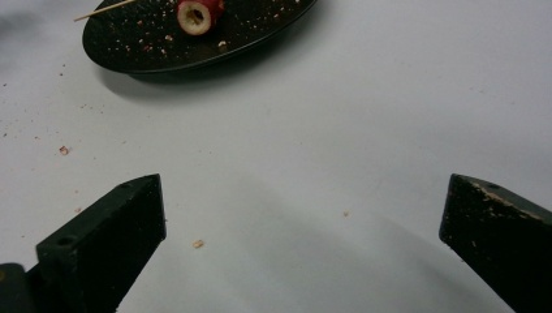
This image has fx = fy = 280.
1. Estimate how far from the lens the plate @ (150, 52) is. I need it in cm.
21.1 cm from the camera.
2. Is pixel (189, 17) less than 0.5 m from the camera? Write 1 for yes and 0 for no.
1
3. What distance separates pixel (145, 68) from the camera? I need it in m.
Roughly 0.185 m.
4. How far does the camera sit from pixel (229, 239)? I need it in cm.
12.9 cm, roughly.
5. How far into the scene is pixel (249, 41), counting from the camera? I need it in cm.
I'd estimate 18.2 cm.
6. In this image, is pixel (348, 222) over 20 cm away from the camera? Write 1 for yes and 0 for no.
0
